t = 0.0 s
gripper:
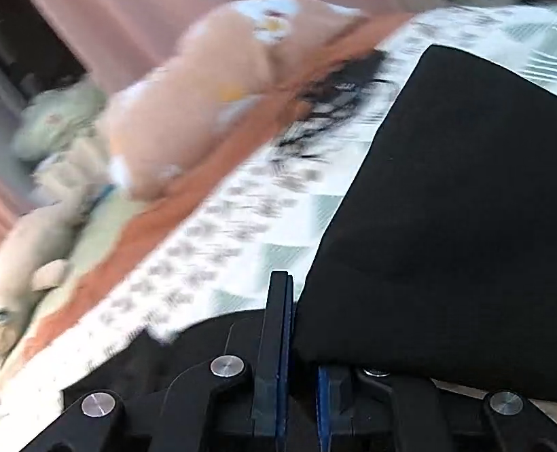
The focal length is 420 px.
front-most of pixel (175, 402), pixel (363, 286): Pixel (175, 402)
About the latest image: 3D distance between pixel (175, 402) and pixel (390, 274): 0.068 m
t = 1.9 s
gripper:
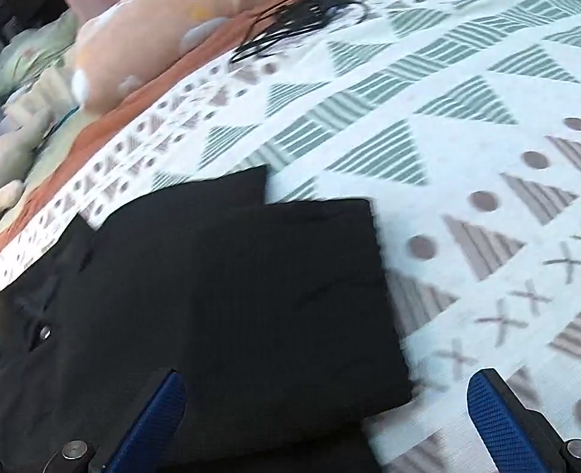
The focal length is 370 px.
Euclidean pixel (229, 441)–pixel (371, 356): 0.076 m
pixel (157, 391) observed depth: 0.096 m
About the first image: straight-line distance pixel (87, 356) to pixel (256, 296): 0.328 m
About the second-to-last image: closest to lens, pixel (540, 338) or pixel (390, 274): Pixel (540, 338)
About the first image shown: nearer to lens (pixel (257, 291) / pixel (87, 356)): Pixel (257, 291)
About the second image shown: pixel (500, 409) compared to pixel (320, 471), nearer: Pixel (500, 409)
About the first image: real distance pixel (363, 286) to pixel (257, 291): 0.320 m
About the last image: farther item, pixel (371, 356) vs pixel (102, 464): Pixel (371, 356)
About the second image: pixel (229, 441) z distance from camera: 0.151 m
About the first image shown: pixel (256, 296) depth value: 0.417 m
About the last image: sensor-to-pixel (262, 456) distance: 0.149 m
